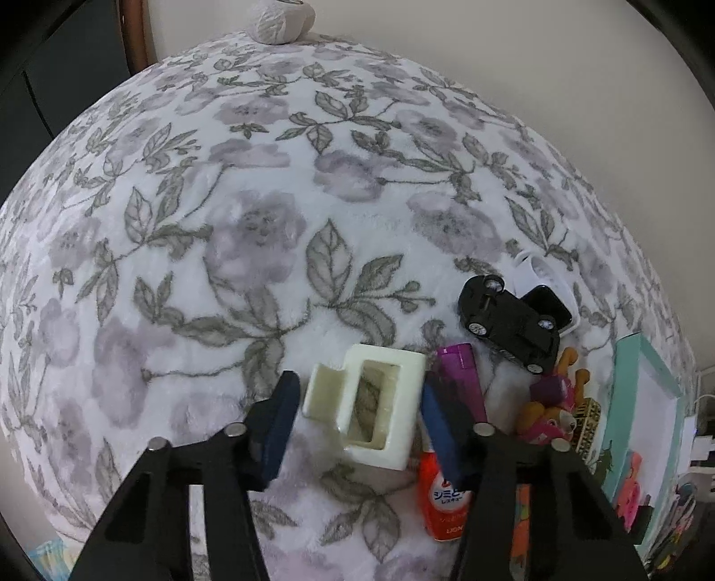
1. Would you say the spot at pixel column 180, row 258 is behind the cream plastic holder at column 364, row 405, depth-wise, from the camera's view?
yes
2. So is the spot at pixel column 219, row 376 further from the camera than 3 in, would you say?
yes
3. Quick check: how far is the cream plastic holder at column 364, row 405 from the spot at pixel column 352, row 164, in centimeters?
16.3
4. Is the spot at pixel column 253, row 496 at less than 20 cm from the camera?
yes
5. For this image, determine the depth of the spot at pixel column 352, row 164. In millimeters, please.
183
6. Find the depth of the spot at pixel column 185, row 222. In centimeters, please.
14.7
